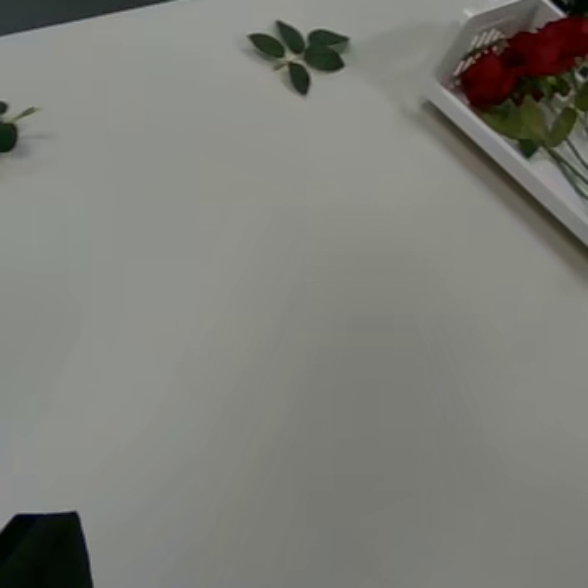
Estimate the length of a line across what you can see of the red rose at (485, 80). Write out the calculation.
Actual size ≈ 6.1 cm
Edge pixels: (470, 65), (504, 100)
Apparent size = √((504 − 470)² + (100 − 65)²) = 49 px
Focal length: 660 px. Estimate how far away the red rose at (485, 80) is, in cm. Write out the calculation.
Depth = focal length × actual size / apparent size = 660 × 6.1 / 49 = 82.2 cm
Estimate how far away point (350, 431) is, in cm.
48.1
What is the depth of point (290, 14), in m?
0.81
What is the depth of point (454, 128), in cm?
81.7
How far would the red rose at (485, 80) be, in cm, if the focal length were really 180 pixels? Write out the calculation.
Depth = focal length × actual size / apparent size = 180 × 6.1 / 49 = 22.4 cm
